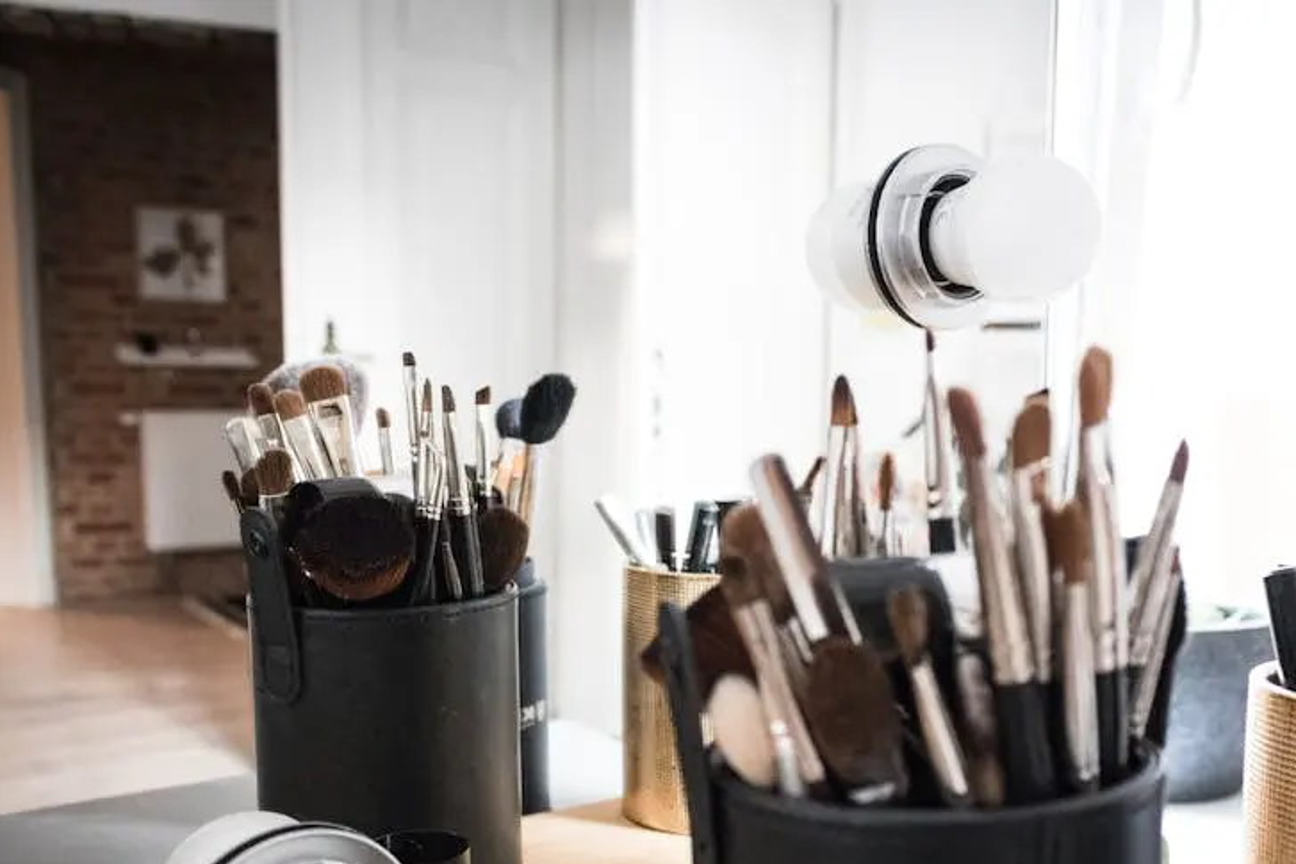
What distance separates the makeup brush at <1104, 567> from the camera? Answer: Looks like 46.7 centimetres.
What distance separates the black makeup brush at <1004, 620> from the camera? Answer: Looks like 45.3 centimetres.
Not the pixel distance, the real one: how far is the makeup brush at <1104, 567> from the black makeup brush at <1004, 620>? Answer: ~2.9 centimetres
